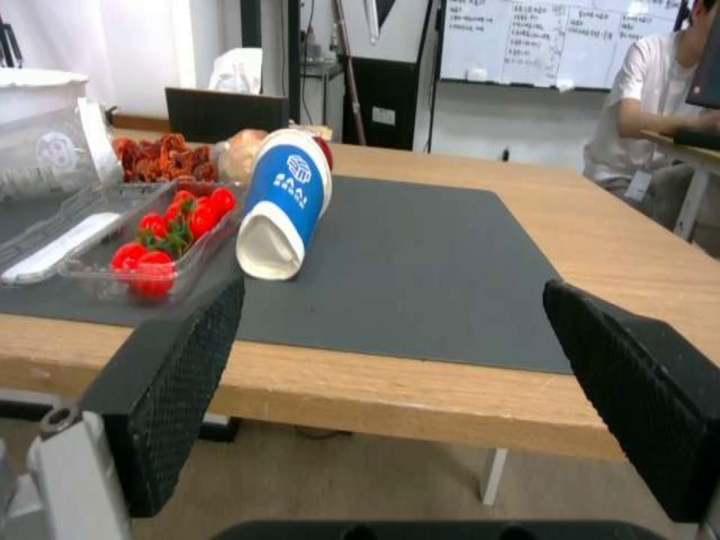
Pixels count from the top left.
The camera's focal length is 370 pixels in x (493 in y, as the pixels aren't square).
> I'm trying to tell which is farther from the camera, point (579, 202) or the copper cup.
Copper cup not visible.
